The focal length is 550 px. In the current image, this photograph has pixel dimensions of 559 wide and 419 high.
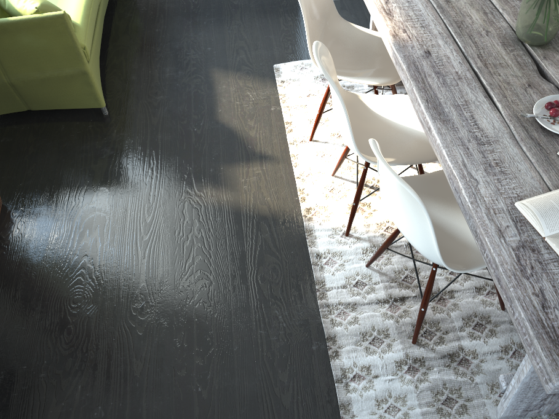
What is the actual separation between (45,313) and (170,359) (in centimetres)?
59

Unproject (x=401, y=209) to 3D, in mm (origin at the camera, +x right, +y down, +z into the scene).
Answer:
(375, -1, 1677)

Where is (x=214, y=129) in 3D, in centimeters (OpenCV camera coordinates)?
(-35, -44, 297)

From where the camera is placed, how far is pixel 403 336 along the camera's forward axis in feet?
6.72

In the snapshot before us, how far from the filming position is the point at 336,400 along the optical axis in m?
1.90

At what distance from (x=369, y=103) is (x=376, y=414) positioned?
4.14 feet

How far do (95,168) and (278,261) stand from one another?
115cm

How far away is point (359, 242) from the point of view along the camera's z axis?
93.2 inches

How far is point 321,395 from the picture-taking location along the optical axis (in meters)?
1.92

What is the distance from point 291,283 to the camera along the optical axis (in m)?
2.25

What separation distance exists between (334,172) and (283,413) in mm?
1185

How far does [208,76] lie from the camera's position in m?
3.33

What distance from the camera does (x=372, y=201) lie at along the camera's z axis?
8.31 ft

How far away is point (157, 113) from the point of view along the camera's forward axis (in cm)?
310

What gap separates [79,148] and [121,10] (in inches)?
60.1

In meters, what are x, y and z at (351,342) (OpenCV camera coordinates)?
(0.27, 0.50, 2.04)

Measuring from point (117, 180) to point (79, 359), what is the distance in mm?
981

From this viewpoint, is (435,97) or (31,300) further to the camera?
(31,300)

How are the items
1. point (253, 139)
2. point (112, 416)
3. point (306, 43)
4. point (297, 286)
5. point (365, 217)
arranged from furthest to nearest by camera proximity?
point (306, 43) > point (253, 139) > point (365, 217) > point (297, 286) > point (112, 416)

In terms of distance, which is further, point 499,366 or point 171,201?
point 171,201

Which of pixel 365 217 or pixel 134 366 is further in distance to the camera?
pixel 365 217

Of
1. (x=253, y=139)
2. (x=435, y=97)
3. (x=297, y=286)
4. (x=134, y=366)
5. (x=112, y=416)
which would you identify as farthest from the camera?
(x=253, y=139)

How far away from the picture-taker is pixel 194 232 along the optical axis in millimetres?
2476
